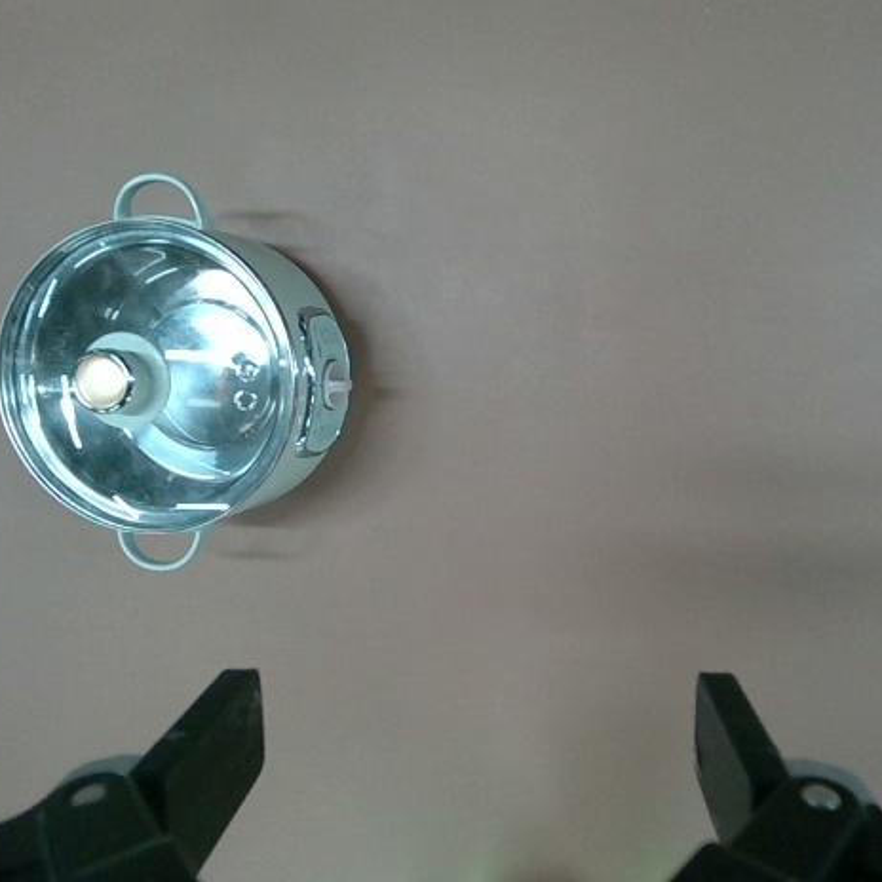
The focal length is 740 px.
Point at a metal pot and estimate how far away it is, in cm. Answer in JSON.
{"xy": [179, 440], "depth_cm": 65.2}
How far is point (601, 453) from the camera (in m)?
0.674
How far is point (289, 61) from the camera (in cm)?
66.0
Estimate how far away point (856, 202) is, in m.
0.636
